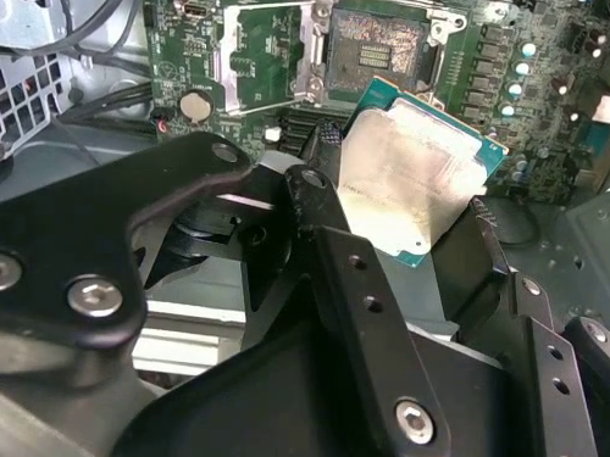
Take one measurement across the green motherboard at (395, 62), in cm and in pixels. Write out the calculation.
Actual size ≈ 28.7 cm
Edges: (151, 62), (603, 62)
Size in the image = 603 - 151 = 452 px
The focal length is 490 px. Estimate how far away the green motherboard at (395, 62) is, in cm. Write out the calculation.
Depth = focal length × actual size / size in the image = 490 × 28.7 / 452 = 31.1 cm
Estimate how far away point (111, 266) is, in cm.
6.5
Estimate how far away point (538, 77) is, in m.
0.310
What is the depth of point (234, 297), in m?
0.239
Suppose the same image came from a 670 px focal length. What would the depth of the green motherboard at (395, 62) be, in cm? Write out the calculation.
Depth = focal length × actual size / size in the image = 670 × 28.7 / 452 = 42.5 cm
